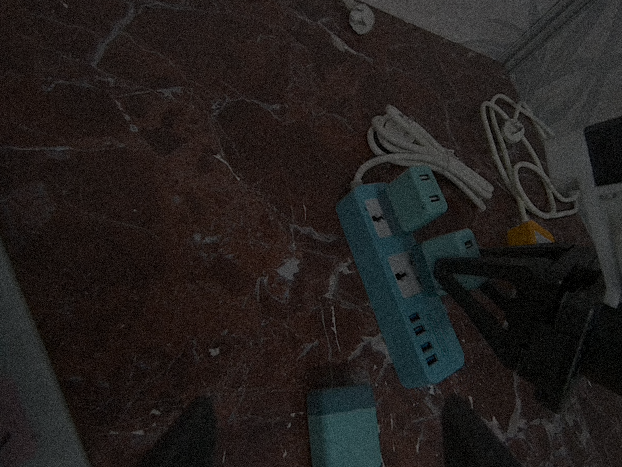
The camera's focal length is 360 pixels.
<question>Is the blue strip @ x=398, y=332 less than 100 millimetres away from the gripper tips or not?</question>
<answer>no</answer>
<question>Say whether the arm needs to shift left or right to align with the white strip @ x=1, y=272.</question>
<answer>left</answer>
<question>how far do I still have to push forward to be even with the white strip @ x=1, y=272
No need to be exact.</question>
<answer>about 73 millimetres</answer>
